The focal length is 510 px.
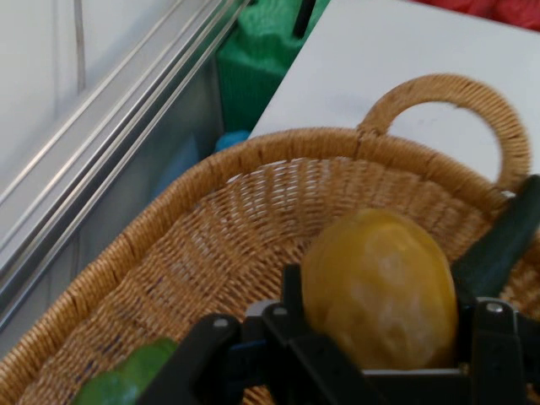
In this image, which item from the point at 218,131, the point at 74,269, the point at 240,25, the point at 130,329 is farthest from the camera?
the point at 218,131

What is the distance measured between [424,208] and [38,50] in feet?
1.318

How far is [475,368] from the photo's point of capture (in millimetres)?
106

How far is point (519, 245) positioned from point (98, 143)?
16.48 inches

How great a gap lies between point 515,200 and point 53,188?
408 mm

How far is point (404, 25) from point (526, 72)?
13.7cm

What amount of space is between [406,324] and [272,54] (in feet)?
2.180

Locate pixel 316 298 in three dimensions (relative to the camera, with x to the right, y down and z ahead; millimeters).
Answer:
(13, 28, 148)

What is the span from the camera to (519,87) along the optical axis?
1.649 feet

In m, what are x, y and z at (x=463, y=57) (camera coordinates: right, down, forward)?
(0.199, -0.149, 0.532)

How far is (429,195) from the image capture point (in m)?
0.356

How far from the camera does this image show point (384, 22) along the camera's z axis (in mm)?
572

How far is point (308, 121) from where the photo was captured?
48.0 cm

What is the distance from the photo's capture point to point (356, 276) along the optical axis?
14.3cm

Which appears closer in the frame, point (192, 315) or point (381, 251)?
point (381, 251)

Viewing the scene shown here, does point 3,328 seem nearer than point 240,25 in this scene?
Yes

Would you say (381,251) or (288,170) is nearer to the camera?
(381,251)

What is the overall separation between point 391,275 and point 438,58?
0.449 meters

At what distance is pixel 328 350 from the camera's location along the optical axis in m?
0.110

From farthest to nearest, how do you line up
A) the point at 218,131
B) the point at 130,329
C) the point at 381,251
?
1. the point at 218,131
2. the point at 130,329
3. the point at 381,251

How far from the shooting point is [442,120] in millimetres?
480

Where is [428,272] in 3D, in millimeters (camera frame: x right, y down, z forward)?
(45, 20, 146)

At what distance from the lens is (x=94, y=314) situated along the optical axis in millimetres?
299
